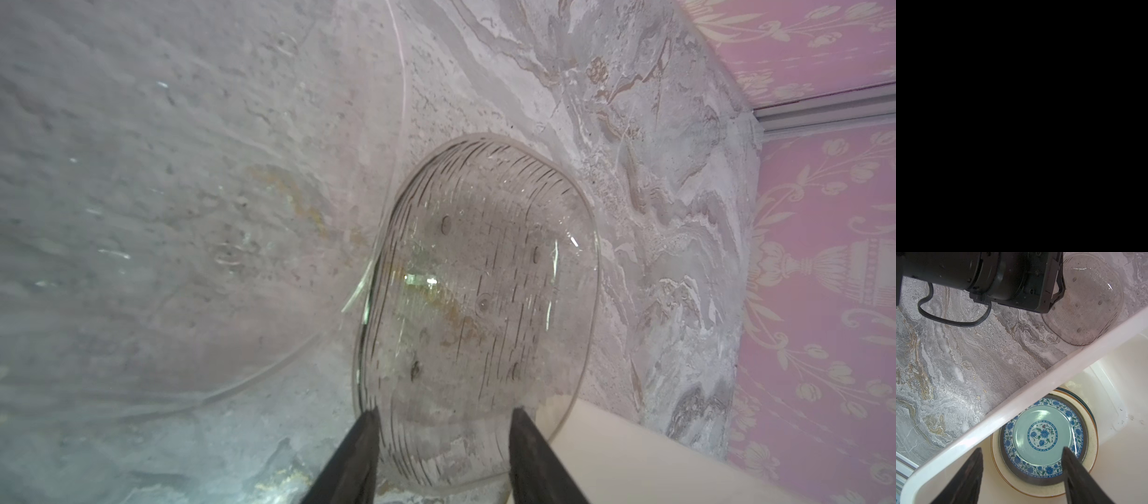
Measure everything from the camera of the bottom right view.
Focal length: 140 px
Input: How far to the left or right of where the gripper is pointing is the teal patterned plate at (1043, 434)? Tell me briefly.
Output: Approximately 4 centimetres right.
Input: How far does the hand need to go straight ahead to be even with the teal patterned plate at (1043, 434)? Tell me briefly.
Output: Around 12 centimetres forward.
